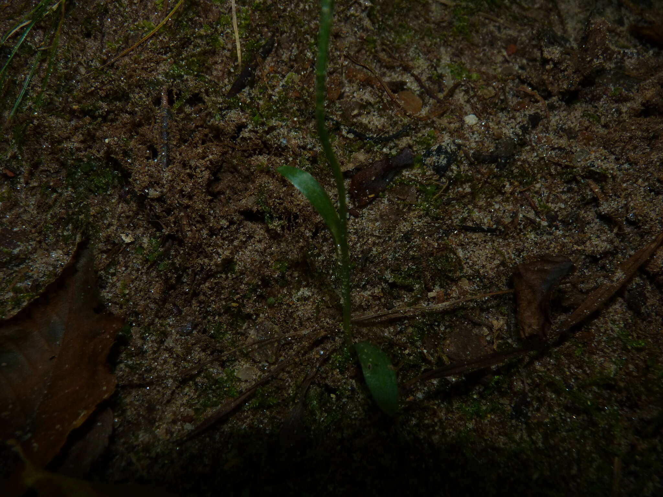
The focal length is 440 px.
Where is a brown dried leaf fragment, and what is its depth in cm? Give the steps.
Pixel: (537, 292)
Edge pixels: (525, 337), (547, 255)
Size in pixels = sqrt((547 - 525)^2 + (337 - 255)^2) = 85 px
Real size: about 2.1 cm
Distance = focal length * real size / size in pixels = 440 * 2.1 / 85 = 10.9 cm
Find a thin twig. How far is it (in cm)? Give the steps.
Pixel: (421, 308)
Edge pixels: (352, 321), (512, 291)
Size in pixels = sqrt((512 - 352)^2 + (321 - 291)^2) = 163 px
Real size: about 4.2 cm
Distance = focal length * real size / size in pixels = 440 * 4.2 / 163 = 11.3 cm
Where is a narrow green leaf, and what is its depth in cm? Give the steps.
Pixel: (314, 197)
Edge pixels: (289, 166), (340, 239)
Size in pixels = sqrt((340 - 289)^2 + (239 - 166)^2) = 89 px
Real size: about 1.9 cm
Distance = focal length * real size / size in pixels = 440 * 1.9 / 89 = 9.4 cm
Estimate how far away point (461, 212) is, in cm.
12.0
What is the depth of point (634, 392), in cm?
10.1
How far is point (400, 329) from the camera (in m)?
0.112
